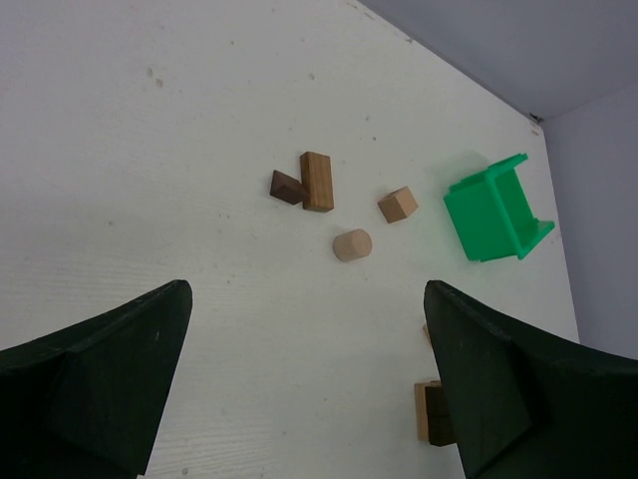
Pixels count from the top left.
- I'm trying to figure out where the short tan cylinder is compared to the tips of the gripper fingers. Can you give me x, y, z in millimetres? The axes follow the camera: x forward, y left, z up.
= (243, -34, 22)
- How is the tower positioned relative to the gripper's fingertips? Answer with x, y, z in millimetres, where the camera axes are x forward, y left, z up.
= (288, -123, -166)
